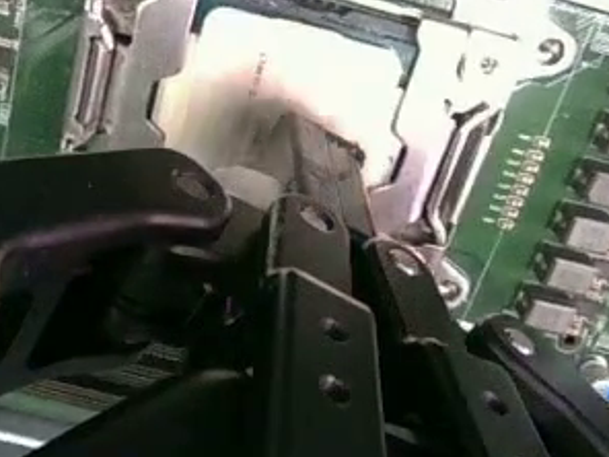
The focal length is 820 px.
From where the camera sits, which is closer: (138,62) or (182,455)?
(182,455)

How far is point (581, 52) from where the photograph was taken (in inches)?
6.43

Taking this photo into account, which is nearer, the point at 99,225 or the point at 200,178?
the point at 99,225

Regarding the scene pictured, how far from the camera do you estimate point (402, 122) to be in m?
0.162

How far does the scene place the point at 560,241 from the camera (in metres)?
0.177

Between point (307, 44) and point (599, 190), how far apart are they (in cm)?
6.7

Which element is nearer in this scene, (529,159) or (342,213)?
(342,213)

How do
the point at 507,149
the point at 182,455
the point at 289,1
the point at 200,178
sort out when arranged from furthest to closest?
the point at 507,149
the point at 289,1
the point at 200,178
the point at 182,455

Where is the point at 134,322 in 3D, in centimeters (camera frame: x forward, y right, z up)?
(11.0, -2.3, -1.3)

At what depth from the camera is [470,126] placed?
6.47 inches

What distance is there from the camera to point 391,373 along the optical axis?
11.1 cm

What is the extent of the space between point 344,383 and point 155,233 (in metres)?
0.034

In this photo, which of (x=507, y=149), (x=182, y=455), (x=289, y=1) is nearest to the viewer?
(x=182, y=455)

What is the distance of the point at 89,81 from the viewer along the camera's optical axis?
15.7 centimetres

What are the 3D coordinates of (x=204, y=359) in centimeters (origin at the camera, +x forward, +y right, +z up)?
(10.9, -1.3, -1.7)

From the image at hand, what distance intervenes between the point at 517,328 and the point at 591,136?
0.058 meters

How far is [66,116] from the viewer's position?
0.531ft

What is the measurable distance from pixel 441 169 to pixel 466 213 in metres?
0.015

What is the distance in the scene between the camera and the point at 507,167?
0.174 metres

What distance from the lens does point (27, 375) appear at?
0.101m

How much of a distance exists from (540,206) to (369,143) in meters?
0.042

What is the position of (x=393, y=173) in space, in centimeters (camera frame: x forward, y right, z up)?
(16.8, 1.8, 1.1)

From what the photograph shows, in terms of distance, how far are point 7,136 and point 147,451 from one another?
110 mm
